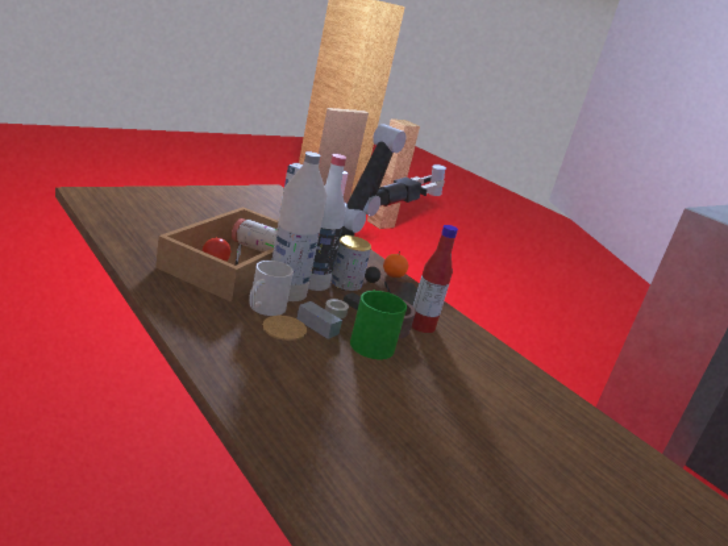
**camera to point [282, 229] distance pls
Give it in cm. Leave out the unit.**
125

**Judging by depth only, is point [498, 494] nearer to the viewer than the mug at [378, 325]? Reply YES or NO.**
YES.

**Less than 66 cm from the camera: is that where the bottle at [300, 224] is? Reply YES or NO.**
NO.

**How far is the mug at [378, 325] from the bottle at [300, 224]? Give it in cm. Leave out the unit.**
26

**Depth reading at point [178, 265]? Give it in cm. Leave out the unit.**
128

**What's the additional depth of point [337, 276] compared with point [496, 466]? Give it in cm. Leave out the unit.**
43

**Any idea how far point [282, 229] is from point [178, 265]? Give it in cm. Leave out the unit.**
23

